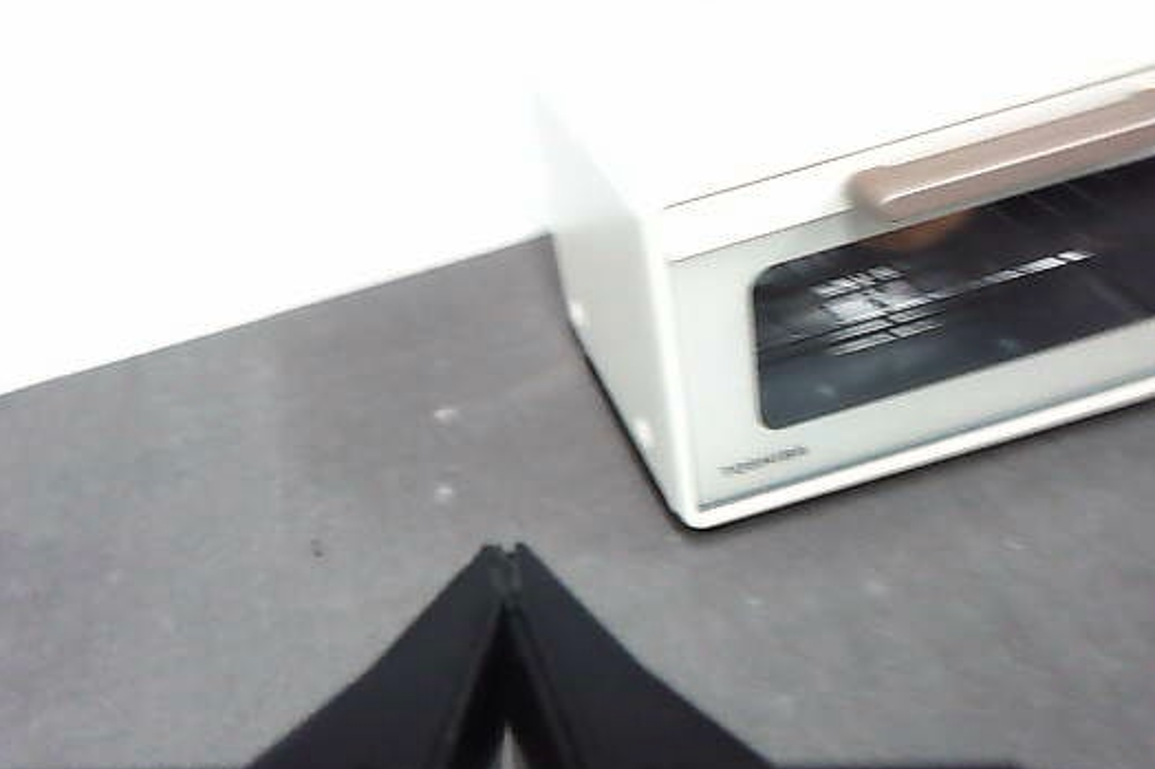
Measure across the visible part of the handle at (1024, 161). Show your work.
Physical span: about 2.4 cm
Endpoints: (1016, 131), (1032, 188)
Span in the image = sqrt((1032 - 1016)^2 + (188 - 131)^2) = 59 px
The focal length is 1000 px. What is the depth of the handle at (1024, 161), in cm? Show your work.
Distance from the camera = focal length * physical span / span in the image = 1000 * 2.4 / 59 = 40.7 cm
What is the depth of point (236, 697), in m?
0.485
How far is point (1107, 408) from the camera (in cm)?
52.2
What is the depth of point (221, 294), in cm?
76.8
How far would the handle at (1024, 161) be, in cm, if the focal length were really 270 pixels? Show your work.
Distance from the camera = focal length * physical span / span in the image = 270 * 2.4 / 59 = 11.0 cm
